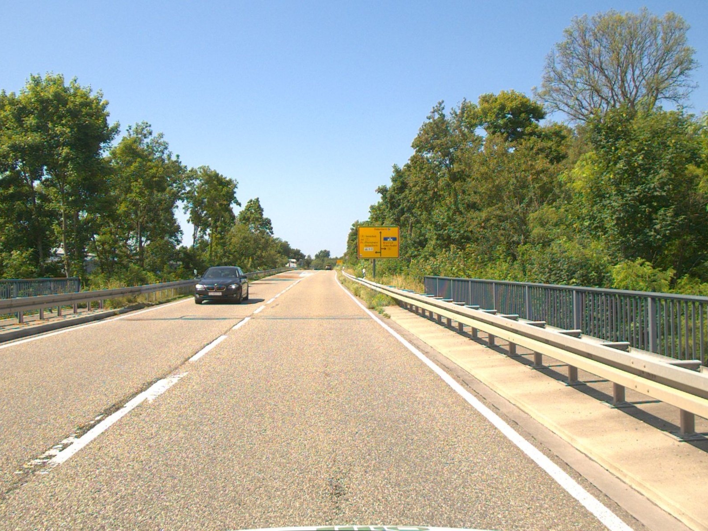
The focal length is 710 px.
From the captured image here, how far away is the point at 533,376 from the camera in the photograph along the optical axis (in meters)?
9.01

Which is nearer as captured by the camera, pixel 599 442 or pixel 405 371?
pixel 599 442

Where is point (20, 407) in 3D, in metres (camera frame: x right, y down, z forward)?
(-3.46, 1.40, 7.33)

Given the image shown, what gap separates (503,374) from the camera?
931 cm

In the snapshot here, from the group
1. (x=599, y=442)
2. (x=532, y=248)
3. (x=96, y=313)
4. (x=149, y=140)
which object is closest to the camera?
(x=599, y=442)

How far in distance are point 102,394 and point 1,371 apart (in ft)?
8.48

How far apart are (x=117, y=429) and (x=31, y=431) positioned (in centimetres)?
74

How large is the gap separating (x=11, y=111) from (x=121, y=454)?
1362 inches

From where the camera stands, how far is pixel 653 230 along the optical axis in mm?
23707

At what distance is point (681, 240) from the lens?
3064 centimetres

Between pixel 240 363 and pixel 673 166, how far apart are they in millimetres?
19636

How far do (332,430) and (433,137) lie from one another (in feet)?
139

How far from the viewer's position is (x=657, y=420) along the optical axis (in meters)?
6.49

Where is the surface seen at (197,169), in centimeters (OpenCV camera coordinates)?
(-1643, -955, 7426)

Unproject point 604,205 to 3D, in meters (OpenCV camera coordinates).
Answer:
(8.64, -1.97, 24.91)

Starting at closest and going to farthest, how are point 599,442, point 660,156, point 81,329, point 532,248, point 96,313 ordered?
point 599,442, point 81,329, point 96,313, point 660,156, point 532,248

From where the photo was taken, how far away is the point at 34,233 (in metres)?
43.9

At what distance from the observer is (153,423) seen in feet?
22.0

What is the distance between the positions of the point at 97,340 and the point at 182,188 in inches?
2329

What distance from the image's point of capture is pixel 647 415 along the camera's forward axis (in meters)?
6.67

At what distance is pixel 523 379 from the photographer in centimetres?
885

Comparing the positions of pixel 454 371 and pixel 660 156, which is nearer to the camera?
pixel 454 371

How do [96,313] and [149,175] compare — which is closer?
[96,313]
